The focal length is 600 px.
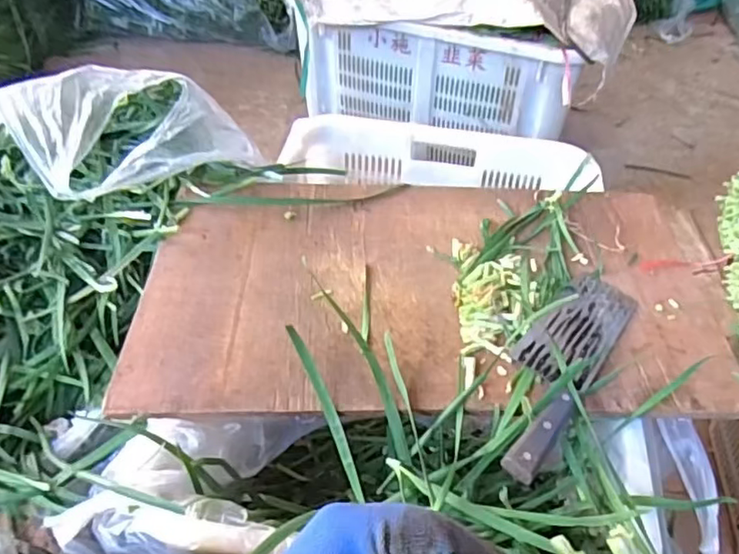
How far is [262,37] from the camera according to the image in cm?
196.2

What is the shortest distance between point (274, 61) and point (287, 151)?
116.2 cm

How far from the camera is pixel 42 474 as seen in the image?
1.880 ft

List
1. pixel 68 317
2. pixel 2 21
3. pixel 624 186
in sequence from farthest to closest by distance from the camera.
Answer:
pixel 2 21, pixel 624 186, pixel 68 317

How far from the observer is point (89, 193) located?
70.1 cm

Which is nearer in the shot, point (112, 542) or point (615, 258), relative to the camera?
point (112, 542)

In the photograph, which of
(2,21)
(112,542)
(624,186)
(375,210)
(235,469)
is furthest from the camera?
(2,21)

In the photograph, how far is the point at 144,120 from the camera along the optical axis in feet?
2.93

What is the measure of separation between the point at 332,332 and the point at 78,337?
11.27 inches

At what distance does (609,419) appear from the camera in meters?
0.59

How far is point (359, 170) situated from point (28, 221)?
0.48m

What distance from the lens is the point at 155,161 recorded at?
73.5 cm

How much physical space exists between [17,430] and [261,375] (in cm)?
24.9

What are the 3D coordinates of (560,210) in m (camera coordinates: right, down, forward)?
(0.253, -0.088, 0.785)

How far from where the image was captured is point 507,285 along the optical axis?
683mm

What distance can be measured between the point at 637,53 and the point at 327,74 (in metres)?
1.25

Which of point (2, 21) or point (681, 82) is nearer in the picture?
point (2, 21)

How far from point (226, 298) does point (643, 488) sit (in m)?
0.47

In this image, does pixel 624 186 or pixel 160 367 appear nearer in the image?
pixel 160 367

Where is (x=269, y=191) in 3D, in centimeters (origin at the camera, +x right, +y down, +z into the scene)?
(-13.3, -11.4, 81.5)

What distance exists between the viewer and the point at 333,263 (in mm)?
719

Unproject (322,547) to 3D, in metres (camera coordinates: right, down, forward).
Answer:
(-0.017, 0.098, 0.219)

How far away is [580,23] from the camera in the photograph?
3.934ft
